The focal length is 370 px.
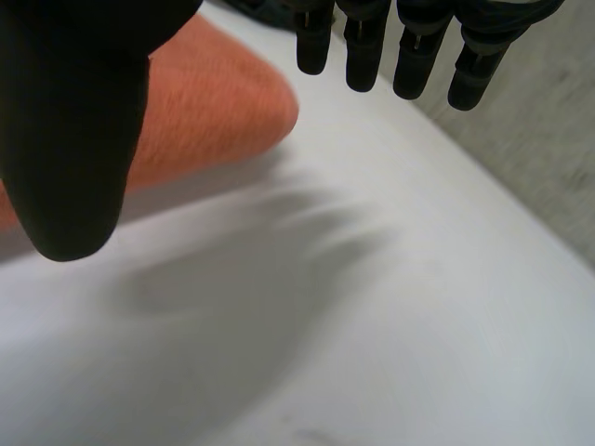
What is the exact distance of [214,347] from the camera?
14.5 cm

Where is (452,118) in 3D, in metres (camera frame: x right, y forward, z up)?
(0.250, 0.578, 0.161)

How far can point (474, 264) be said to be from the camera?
30.5 cm

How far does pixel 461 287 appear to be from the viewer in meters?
0.269

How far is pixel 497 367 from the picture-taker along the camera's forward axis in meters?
0.225

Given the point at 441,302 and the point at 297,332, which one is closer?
the point at 297,332

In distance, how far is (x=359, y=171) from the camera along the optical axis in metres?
0.314

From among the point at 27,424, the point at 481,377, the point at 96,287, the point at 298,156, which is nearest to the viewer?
the point at 27,424

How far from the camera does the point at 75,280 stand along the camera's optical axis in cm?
13.6

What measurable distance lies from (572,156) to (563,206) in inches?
2.69

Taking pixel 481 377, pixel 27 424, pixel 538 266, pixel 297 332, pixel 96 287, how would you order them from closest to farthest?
pixel 27 424 < pixel 96 287 < pixel 297 332 < pixel 481 377 < pixel 538 266

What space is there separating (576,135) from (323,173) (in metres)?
0.408

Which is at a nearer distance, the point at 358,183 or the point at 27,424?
the point at 27,424

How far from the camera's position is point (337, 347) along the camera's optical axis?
0.174 meters

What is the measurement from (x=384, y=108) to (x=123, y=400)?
47.1cm

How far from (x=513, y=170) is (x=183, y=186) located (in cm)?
51.0

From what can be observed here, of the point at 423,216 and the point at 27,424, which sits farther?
the point at 423,216

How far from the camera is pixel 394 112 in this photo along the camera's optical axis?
1.676 feet

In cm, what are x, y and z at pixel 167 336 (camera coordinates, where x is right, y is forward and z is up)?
(-4.8, 13.9, -4.5)

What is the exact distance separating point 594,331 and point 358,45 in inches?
15.01

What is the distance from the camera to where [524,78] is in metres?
0.505

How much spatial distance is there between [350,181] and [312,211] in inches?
2.68

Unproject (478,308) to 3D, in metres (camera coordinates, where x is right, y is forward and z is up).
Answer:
(0.132, 0.261, -0.063)
